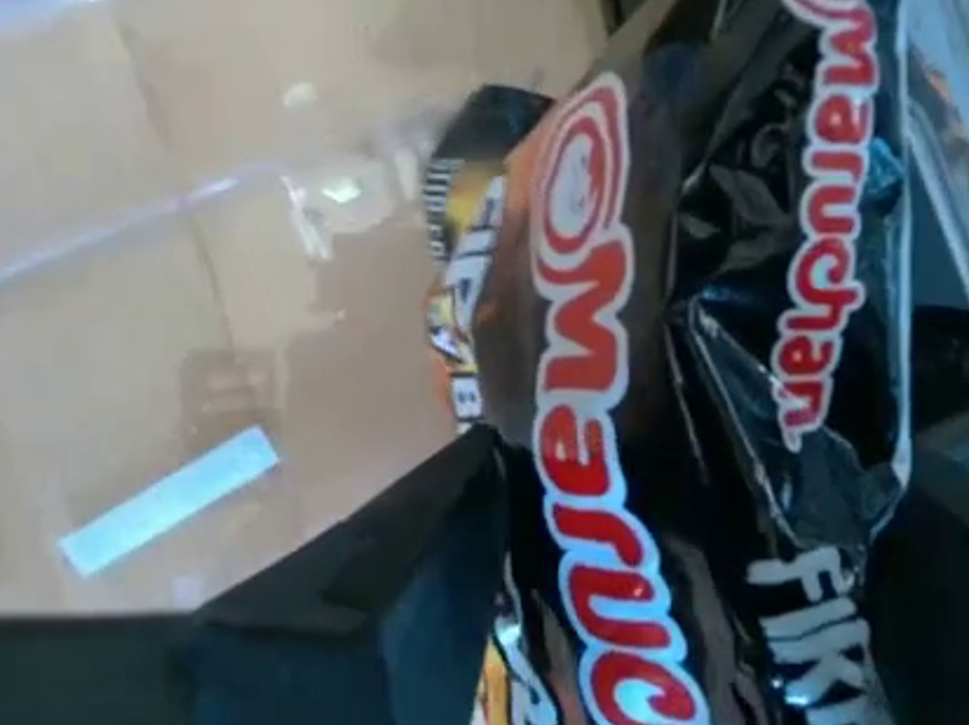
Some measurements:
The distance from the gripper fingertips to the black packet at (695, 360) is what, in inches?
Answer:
1.7
